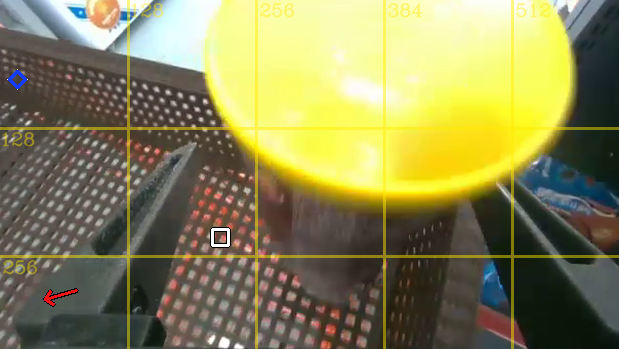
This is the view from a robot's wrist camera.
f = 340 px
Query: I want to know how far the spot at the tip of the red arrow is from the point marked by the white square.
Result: 20.4 cm
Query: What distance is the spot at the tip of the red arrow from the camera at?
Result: 6.8 cm
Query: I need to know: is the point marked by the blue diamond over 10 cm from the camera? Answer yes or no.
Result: yes
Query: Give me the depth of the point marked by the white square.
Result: 27.0 cm
